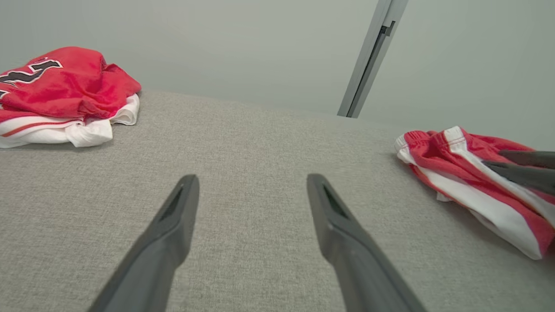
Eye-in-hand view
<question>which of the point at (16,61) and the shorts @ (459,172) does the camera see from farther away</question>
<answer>point at (16,61)</answer>
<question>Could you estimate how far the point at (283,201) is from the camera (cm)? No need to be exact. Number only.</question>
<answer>25</answer>
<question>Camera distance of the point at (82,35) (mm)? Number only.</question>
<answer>594</answer>
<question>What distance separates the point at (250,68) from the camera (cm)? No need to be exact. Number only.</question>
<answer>68</answer>
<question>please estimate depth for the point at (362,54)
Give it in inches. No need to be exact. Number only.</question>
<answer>27</answer>
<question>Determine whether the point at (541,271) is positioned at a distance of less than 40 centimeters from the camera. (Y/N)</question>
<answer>Y</answer>
